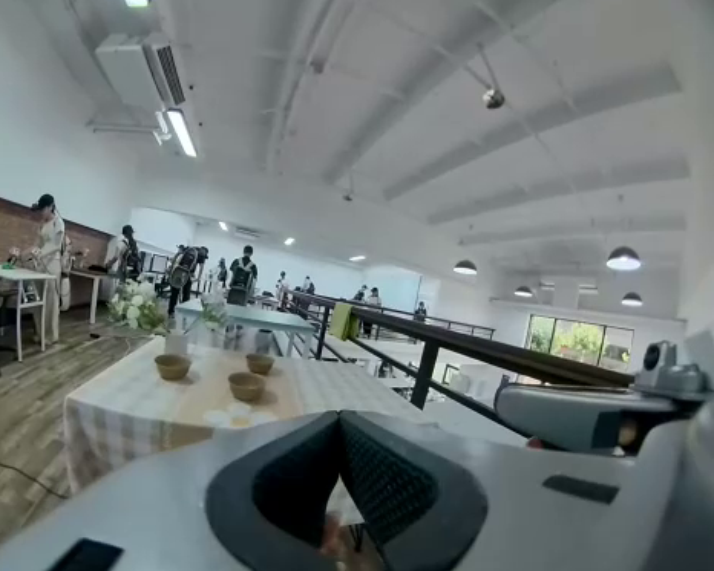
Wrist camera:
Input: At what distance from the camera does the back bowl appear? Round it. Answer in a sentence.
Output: The depth is 0.7 m.
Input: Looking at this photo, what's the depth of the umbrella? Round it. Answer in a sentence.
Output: I can't tell, because I don't see any umbrella.
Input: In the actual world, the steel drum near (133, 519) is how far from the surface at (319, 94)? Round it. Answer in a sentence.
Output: This photo doesn't show any steel drum.
